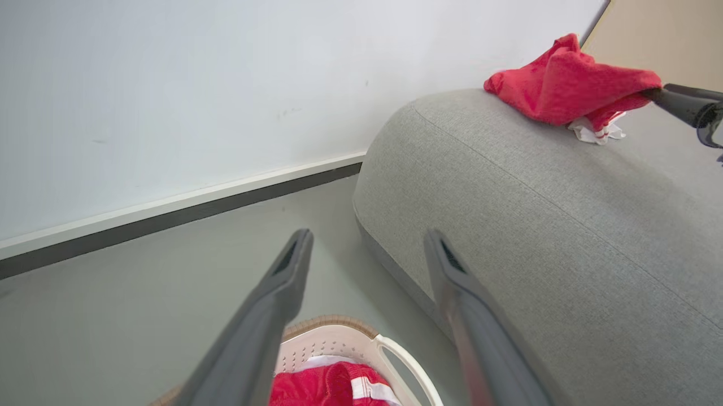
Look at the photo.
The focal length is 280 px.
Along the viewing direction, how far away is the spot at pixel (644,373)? Approximately 25 centimeters
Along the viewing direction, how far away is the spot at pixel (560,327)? Approximately 29 centimeters
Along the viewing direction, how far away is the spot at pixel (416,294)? Approximately 47 centimeters
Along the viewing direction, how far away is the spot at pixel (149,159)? Approximately 44 centimeters
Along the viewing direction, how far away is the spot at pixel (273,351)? Approximately 7 centimeters
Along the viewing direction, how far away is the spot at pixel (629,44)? Approximately 92 centimeters
